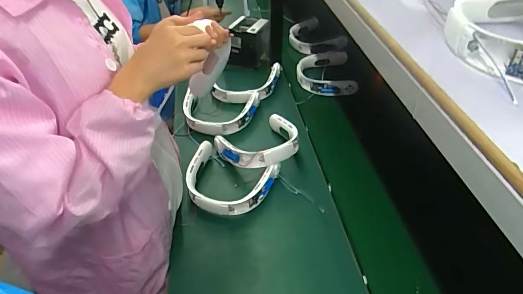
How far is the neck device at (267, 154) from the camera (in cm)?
100.5
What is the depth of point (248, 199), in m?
0.905
